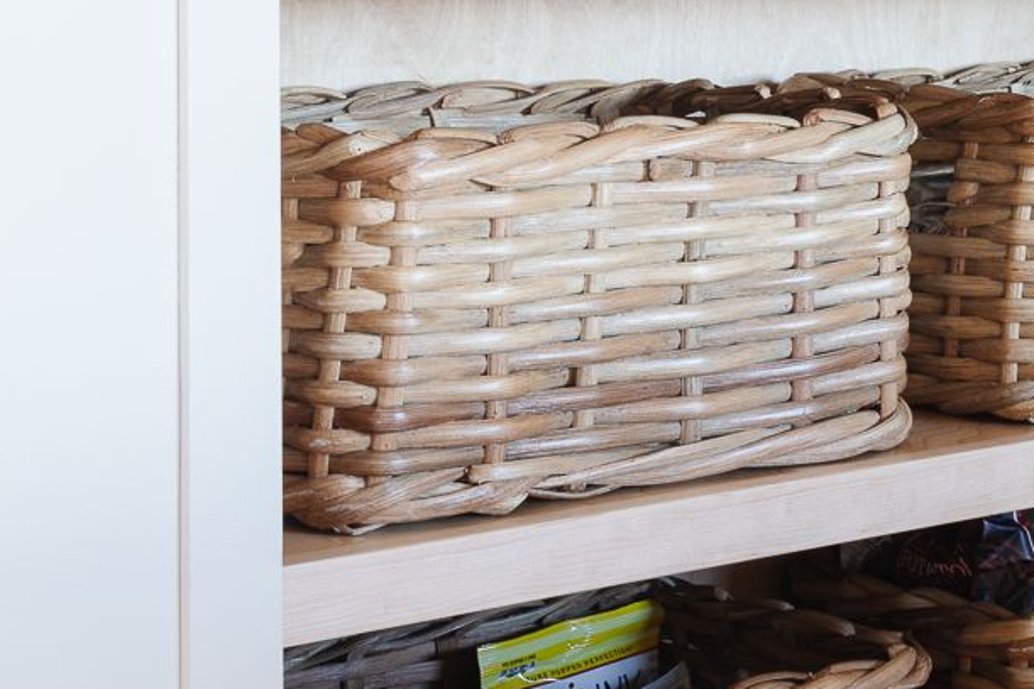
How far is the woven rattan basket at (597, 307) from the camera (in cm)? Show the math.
Endpoints: (281, 307), (909, 307)
Actual span: about 31.9 cm
Apparent span = 909 - 281 = 628 px
Focal length: about 2630 px
Distance from the camera = focal length * actual span / apparent span = 2630 * 31.9 / 628 = 133.6 cm
